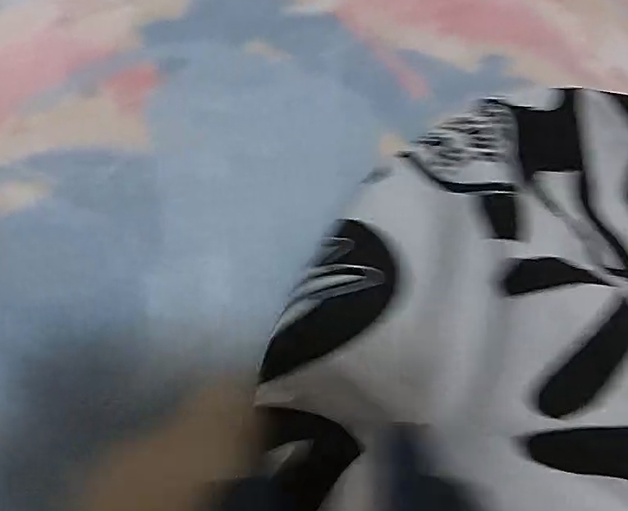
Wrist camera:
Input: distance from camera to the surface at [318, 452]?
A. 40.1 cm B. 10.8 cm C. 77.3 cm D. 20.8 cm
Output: B
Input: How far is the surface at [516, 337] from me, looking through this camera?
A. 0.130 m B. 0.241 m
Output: A
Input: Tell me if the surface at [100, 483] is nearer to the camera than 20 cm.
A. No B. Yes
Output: B
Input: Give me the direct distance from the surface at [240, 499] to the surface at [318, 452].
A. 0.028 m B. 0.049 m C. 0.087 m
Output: A
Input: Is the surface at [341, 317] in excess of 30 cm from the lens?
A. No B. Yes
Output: A
